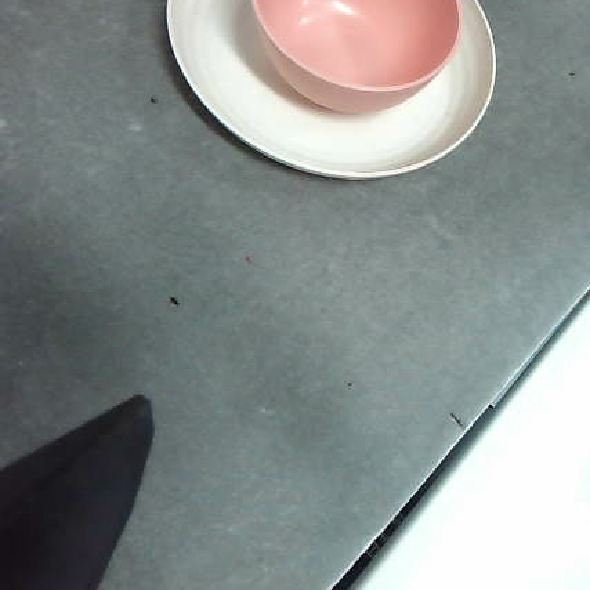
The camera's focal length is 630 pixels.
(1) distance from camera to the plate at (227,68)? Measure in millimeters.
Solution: 375 mm
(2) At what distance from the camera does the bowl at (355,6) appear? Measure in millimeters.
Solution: 415 mm
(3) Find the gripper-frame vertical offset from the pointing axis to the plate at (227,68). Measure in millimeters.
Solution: up 46 mm
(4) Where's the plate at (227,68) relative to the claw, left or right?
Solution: left
